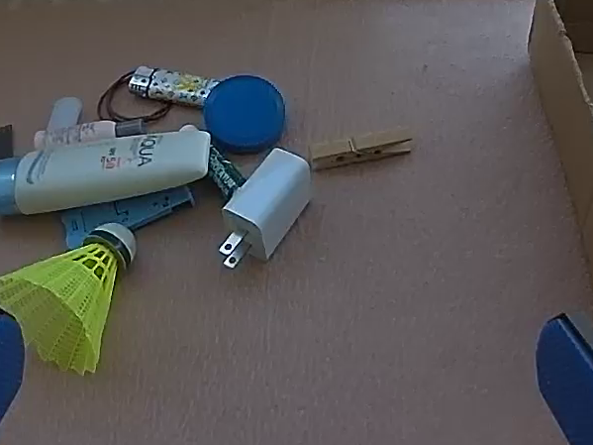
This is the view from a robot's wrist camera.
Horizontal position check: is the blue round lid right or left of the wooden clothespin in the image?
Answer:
Left
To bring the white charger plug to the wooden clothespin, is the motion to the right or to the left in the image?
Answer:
Right
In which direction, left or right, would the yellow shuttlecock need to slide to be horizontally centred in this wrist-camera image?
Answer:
Right
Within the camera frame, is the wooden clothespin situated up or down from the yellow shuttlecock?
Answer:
Up
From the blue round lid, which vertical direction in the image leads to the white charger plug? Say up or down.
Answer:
Down
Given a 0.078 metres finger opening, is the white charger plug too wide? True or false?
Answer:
False
